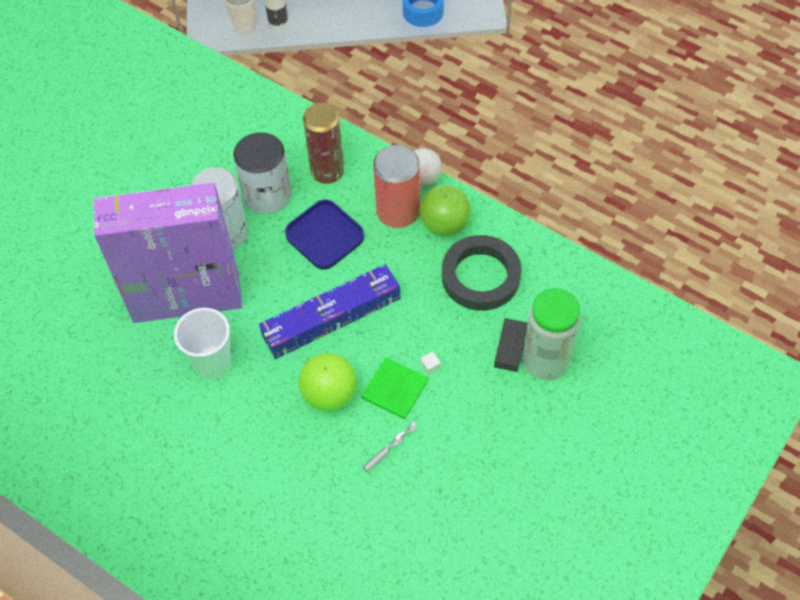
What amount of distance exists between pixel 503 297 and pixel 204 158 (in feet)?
1.713

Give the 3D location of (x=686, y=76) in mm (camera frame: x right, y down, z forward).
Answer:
(694, -541, 2819)

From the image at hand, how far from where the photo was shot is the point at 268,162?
65.05 inches

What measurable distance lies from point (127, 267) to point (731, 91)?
1772 millimetres

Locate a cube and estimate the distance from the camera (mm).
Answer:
[430, 363], 1587 mm

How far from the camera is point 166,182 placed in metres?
1.774

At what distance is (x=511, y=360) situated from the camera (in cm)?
158.7

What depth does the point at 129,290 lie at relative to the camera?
61.98 inches

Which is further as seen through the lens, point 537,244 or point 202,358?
point 537,244

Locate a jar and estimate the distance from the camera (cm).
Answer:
(551, 334), 147.9 cm

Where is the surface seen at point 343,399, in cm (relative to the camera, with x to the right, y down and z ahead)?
(-7.4, 13.1, 153.4)

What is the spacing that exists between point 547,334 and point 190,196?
0.487m

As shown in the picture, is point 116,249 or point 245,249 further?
point 245,249

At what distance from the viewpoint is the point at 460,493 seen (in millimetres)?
1512

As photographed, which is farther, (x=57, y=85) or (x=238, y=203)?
(x=57, y=85)

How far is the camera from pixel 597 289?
1664 mm

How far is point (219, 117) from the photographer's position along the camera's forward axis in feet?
6.026

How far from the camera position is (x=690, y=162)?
2688mm

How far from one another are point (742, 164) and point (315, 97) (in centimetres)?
101.6
